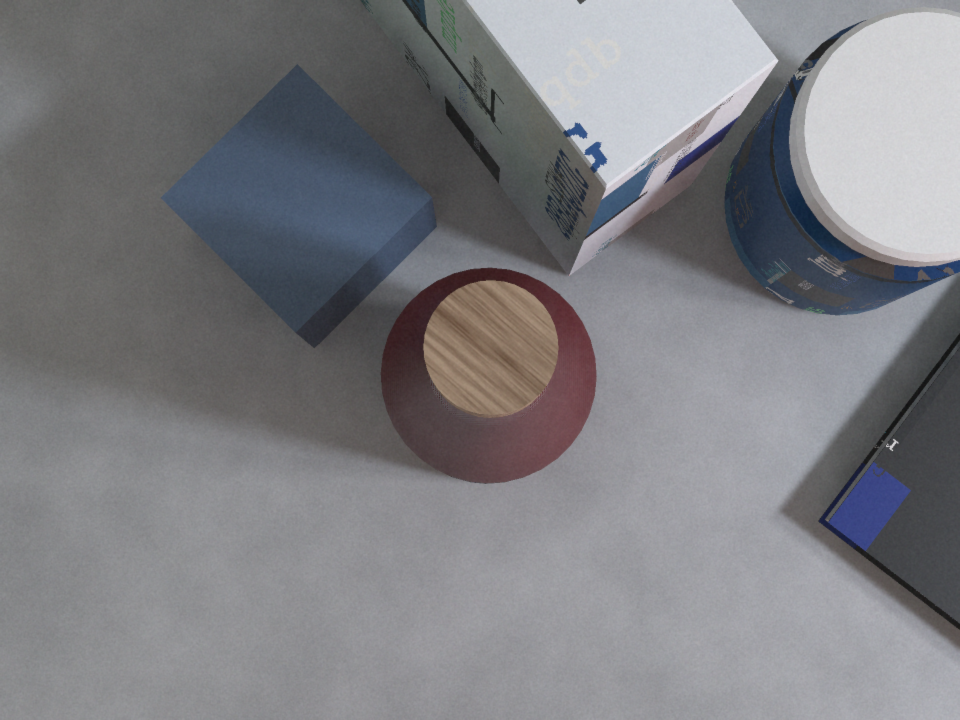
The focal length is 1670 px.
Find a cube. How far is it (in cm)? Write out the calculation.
Pixel: (304, 206)
Edges: (237, 273), (372, 138)
Size in pixels = √((372 - 237)² + (273 - 138)²) = 191 px
True size ≈ 6.2 cm
Distance = focal length · true size / size in pixels = 1670 · 6.2 / 191 = 54.2 cm
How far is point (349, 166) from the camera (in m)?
0.55
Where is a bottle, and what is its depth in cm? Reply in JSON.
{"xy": [488, 375], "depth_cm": 37.2}
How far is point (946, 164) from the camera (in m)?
0.48
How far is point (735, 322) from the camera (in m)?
0.60
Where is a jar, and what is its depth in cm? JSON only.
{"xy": [856, 169], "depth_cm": 48.0}
